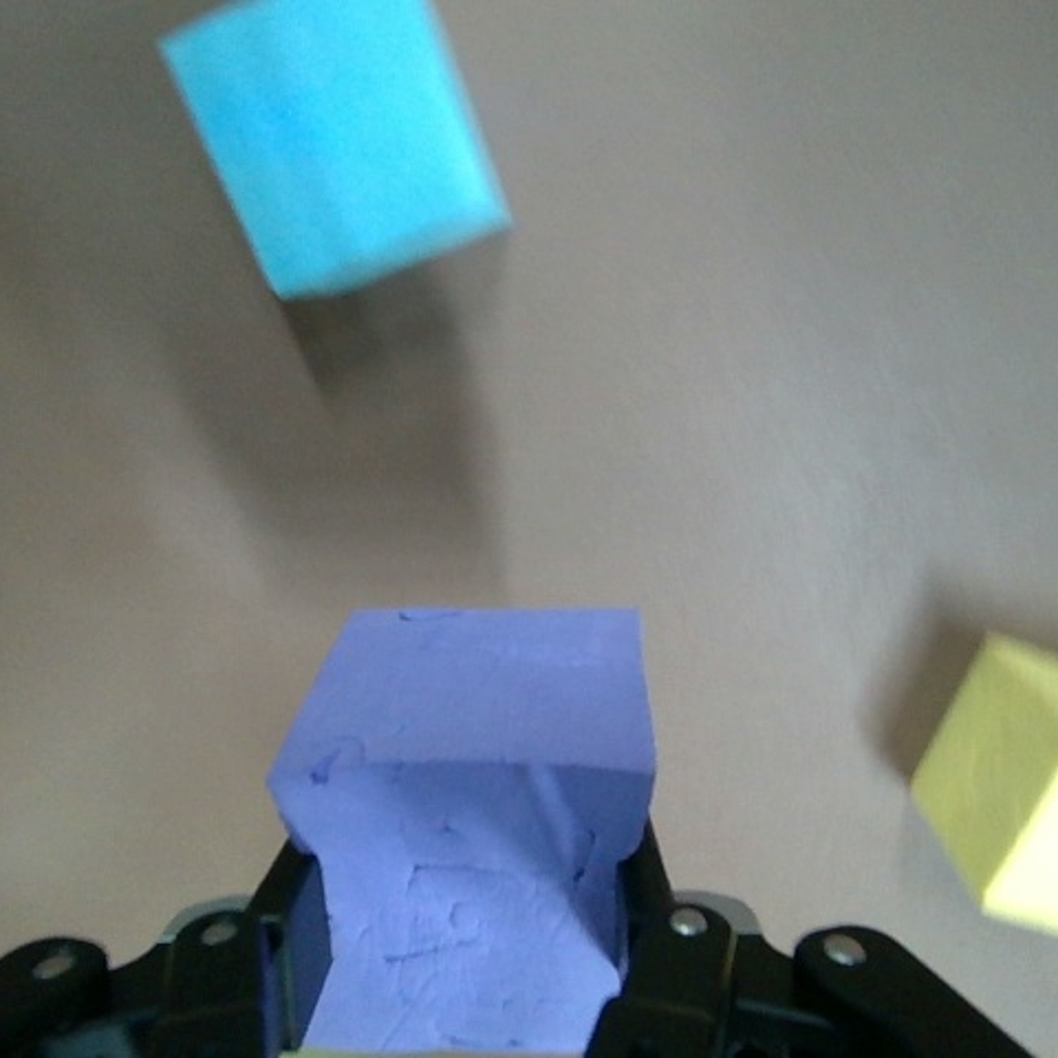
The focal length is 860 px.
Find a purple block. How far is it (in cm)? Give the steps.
Location: (466, 765)
Endpoints: (289, 830), (642, 830)
Size in the image = 642 − 289 = 353 px
True size ≈ 5.7 cm
Depth = focal length × true size ÷ size in the image = 860 × 5.7 ÷ 353 = 13.9 cm
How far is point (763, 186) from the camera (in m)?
0.249
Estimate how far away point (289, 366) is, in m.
0.271
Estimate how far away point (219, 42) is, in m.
0.193
